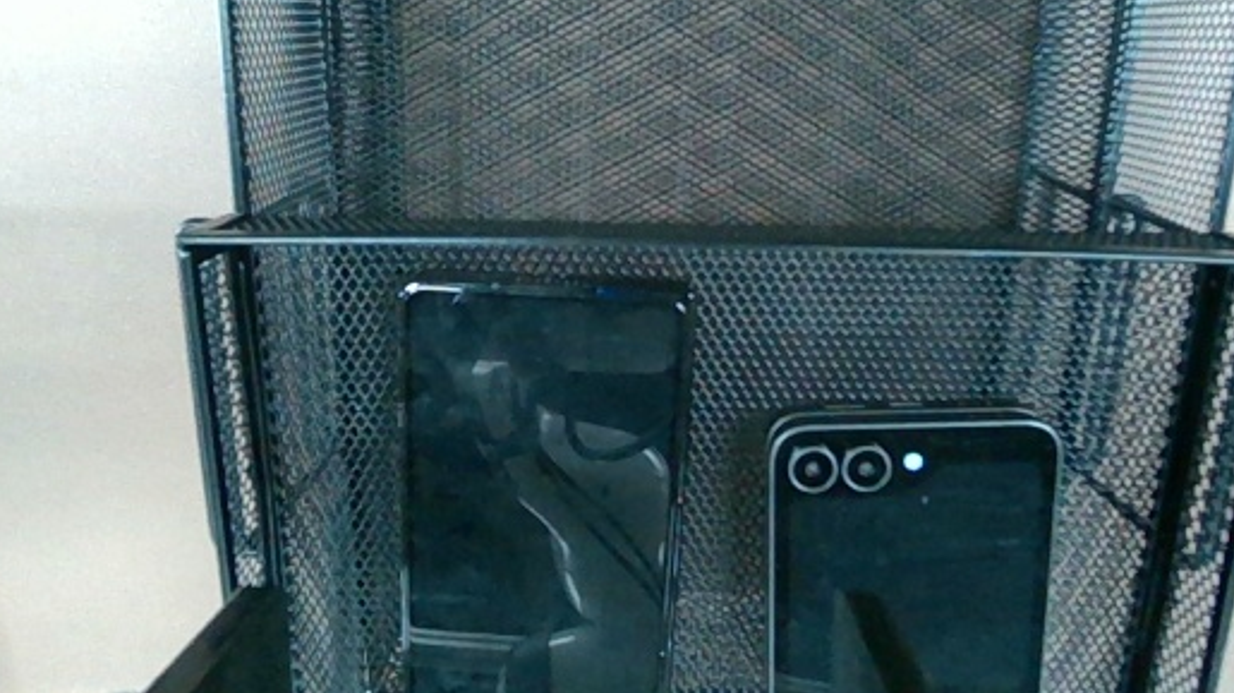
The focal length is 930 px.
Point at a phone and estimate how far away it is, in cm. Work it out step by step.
Position in the image: (547, 392)
Endpoints: (405, 555), (673, 559)
Apparent size = sqrt((673 - 405)^2 + (559 - 555)^2) = 268 px
Physical size ≈ 6.9 cm
Depth = focal length * physical size / apparent size = 930 * 6.9 / 268 = 23.9 cm
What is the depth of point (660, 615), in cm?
24.4
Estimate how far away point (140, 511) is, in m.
0.39
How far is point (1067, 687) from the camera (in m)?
0.27
